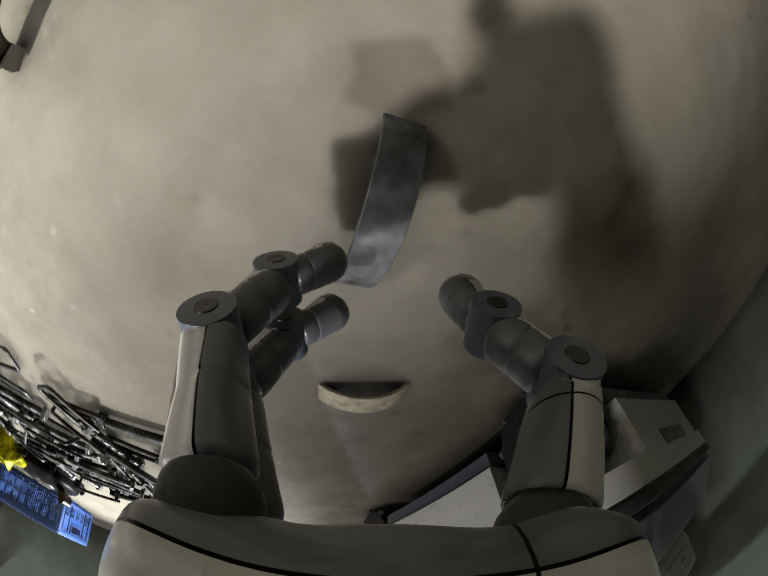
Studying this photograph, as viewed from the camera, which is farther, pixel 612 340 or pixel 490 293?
pixel 612 340

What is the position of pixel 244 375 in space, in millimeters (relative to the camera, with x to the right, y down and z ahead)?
(-30, 19, 62)

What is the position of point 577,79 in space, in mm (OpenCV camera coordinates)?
(117, -126, 139)

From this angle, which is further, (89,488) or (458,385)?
(89,488)

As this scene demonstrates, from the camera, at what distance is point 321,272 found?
111 mm

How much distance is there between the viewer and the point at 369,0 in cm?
10.8

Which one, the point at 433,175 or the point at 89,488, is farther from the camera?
the point at 89,488

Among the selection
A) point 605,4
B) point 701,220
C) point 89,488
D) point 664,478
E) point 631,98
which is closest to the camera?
point 605,4

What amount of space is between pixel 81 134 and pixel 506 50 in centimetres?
24.9

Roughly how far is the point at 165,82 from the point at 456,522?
0.494m

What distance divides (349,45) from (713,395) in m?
0.881

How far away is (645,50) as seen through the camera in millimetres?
122

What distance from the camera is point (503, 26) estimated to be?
120mm

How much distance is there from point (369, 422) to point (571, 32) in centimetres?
36.8

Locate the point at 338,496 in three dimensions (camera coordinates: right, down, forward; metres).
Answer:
(-0.077, 0.355, 0.458)

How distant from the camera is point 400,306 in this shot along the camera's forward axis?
0.730 ft

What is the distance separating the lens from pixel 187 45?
104 millimetres

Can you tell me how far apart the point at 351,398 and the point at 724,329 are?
81.4cm

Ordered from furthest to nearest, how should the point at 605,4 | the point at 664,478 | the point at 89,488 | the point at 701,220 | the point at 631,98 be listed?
the point at 89,488 > the point at 701,220 > the point at 664,478 > the point at 631,98 > the point at 605,4

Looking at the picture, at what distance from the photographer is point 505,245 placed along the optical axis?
0.204 m

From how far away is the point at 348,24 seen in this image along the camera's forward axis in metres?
0.115

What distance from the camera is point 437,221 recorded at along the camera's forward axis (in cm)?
18.7

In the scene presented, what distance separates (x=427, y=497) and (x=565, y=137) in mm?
469
